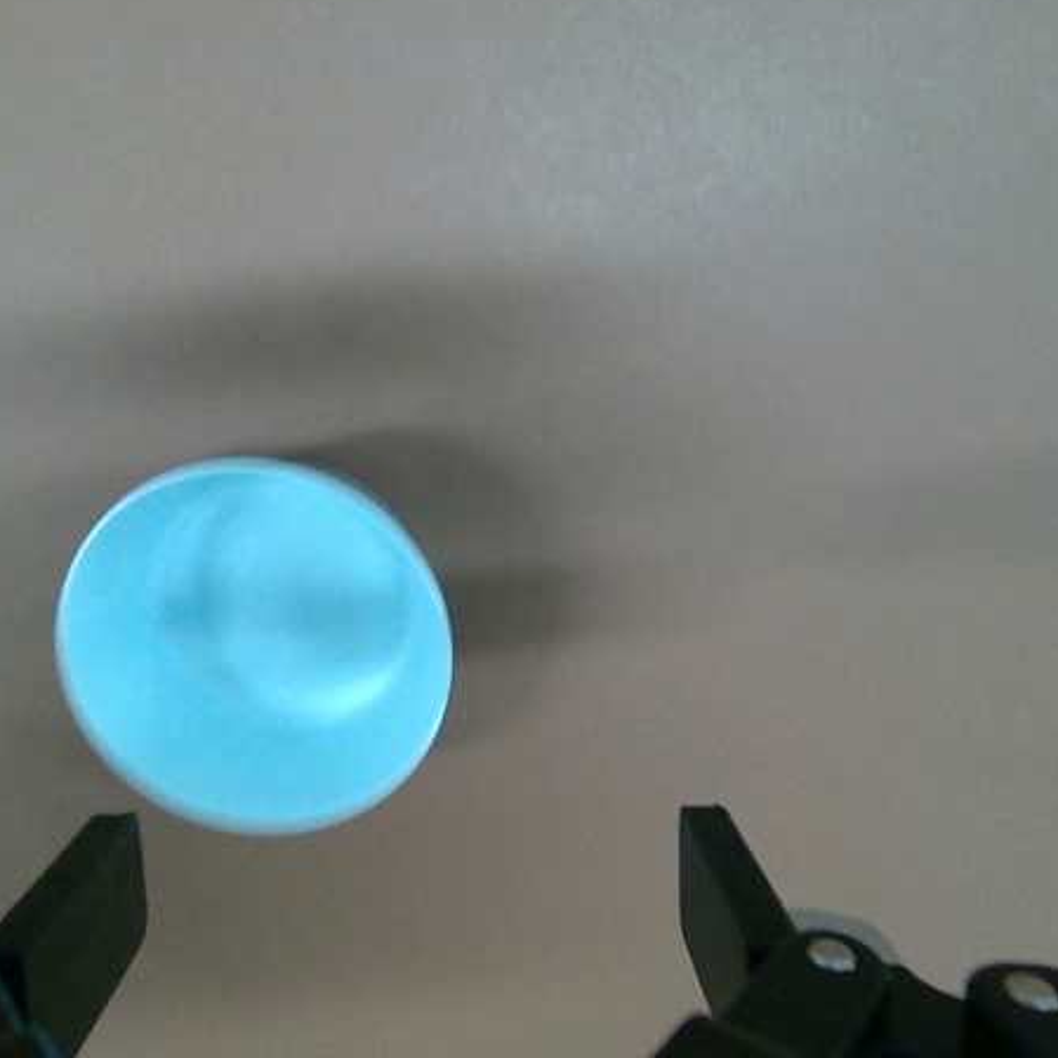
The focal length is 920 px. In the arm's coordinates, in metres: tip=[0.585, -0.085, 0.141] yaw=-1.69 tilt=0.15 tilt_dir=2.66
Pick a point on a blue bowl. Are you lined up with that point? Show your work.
Blue bowl: at (255, 627)
Where the gripper would land: (459, 558)
Gap right in the picture ≈ -0.071 m
Gap up in the picture ≈ -0.026 m
Picture right, in the arm's axes = (cos(yaw), sin(yaw)) = (cos(-1.69), sin(-1.69)) = (-0.119, -0.993)
Picture up, in the arm's axes = (-sin(yaw), cos(yaw)) = (0.993, -0.119)
Move = gap right × picture right + gap up × picture up = -0.071 × (-0.119, -0.993) + (-0.026) × (0.993, -0.119) = (-0.017, 0.074) m
Goal = tip + move = (0.585, -0.085) + (-0.017, 0.074) = (0.568, -0.011) m
Length of the move = √((-0.017)² + 0.074²) = 0.076 m
Lined up (within 0.02 m)? 0.076 ≥ 0.02, so no
